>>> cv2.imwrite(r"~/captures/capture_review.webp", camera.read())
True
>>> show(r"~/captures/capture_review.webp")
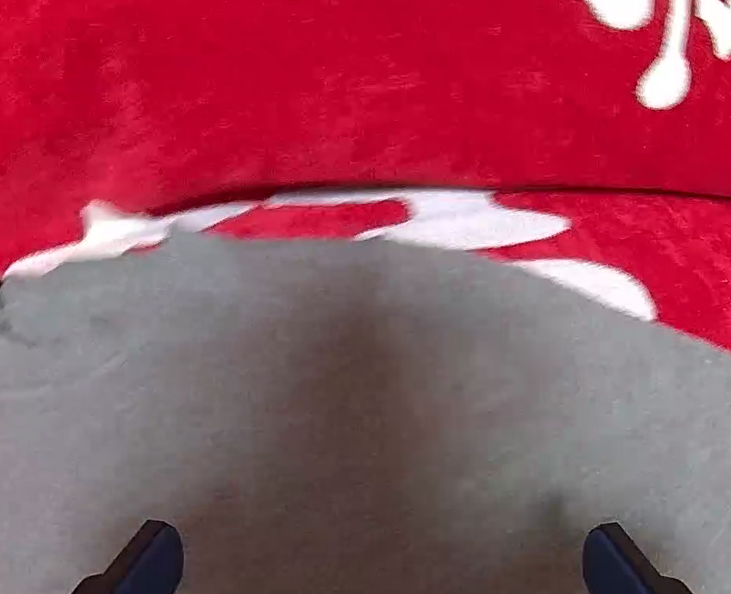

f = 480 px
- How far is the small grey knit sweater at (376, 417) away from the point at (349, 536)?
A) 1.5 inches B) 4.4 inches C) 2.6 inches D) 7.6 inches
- A
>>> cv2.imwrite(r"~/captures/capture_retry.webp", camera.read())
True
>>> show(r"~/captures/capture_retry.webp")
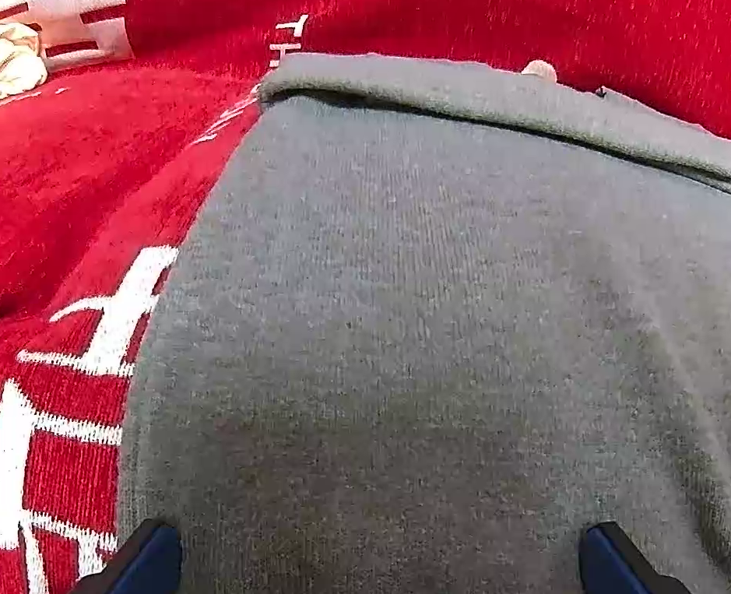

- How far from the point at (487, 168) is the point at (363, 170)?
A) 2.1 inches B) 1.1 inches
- A
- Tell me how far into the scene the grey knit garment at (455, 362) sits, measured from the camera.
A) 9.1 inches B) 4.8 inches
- B
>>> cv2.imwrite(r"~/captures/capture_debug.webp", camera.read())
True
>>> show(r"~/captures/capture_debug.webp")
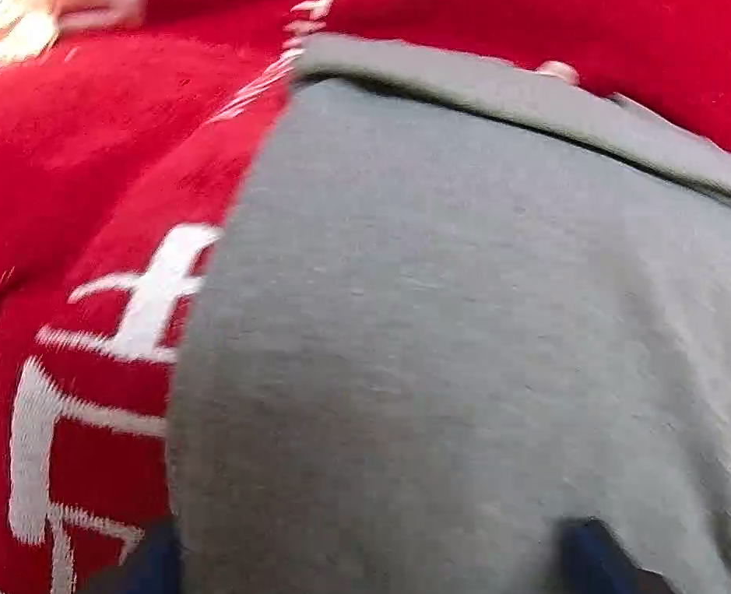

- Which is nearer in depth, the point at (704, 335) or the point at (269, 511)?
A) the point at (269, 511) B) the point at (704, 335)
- A
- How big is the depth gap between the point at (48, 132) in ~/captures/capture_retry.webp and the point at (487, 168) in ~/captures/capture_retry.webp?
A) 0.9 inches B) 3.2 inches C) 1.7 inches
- B
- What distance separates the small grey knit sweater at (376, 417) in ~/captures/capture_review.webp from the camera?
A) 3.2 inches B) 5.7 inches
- B
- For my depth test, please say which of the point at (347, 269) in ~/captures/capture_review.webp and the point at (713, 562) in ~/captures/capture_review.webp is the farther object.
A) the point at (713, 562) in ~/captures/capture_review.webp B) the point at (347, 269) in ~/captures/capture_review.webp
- B
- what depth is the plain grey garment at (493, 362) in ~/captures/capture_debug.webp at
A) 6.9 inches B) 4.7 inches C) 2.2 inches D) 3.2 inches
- B
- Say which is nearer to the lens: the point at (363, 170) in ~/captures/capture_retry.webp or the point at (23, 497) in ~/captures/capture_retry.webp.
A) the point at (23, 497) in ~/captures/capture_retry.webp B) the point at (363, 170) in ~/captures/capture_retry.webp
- A
